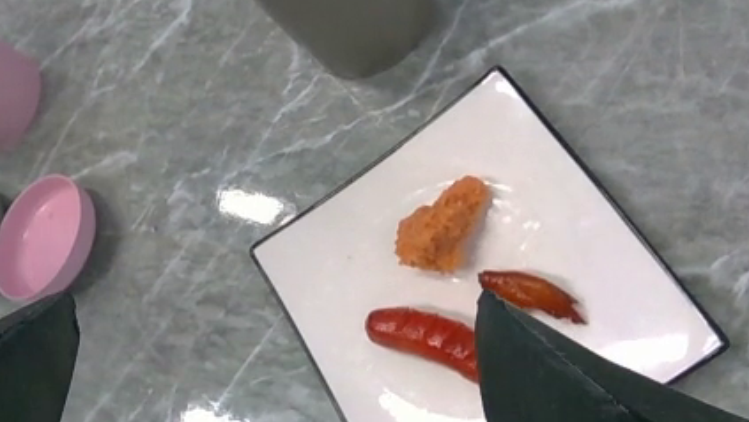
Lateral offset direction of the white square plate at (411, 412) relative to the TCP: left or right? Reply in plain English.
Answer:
Right for the white square plate.
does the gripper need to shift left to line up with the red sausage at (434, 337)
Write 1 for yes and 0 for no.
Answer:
0
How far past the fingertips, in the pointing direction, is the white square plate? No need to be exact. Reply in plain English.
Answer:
11 cm forward.
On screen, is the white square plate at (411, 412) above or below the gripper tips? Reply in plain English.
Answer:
The white square plate at (411, 412) appears below the gripper tips in the picture.
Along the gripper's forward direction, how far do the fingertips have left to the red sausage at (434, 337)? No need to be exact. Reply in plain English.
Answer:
14 cm.
